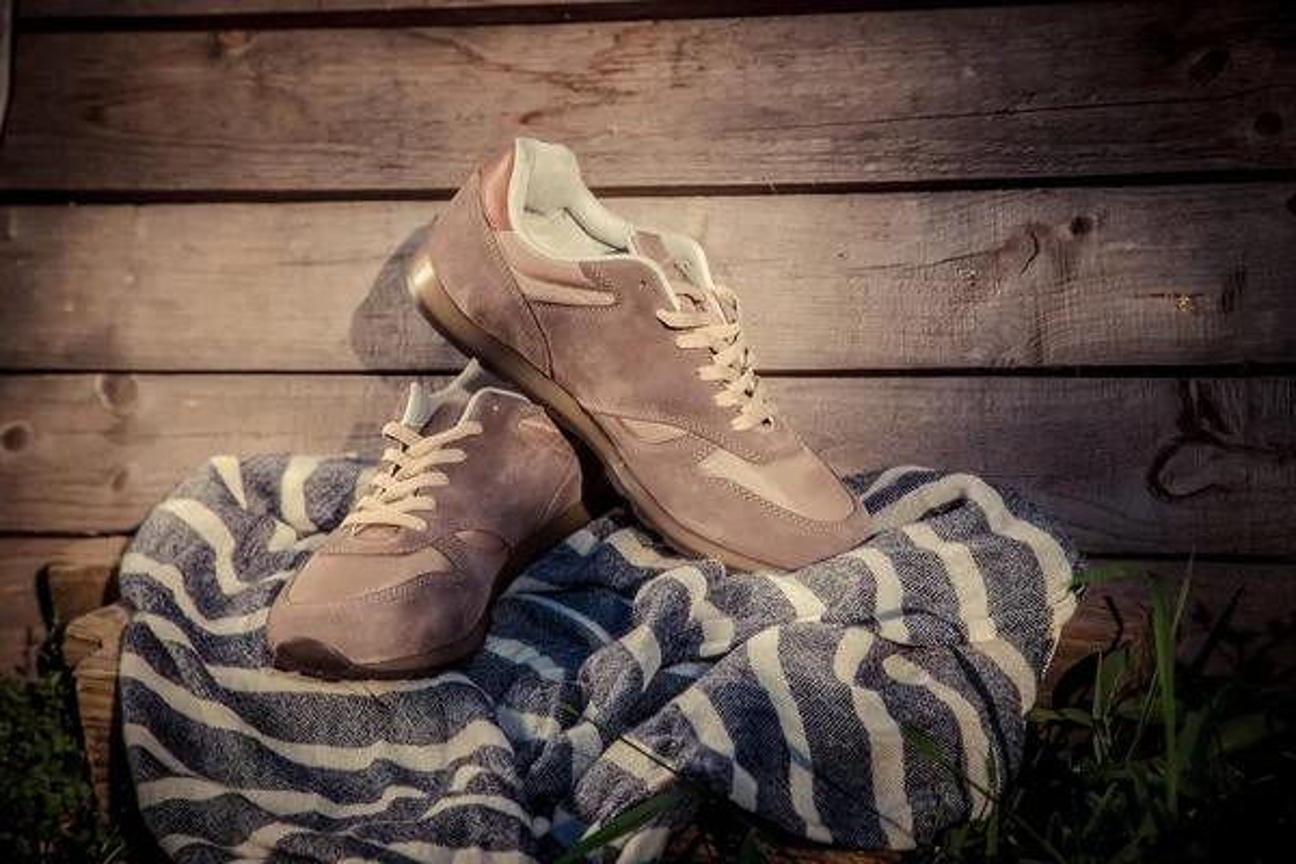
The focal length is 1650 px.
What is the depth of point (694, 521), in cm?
86.4
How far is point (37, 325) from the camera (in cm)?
105.7
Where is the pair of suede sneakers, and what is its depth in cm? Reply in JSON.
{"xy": [508, 450], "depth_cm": 88.2}
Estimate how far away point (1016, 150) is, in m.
0.98
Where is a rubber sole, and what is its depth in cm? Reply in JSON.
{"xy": [558, 407], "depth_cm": 89.2}
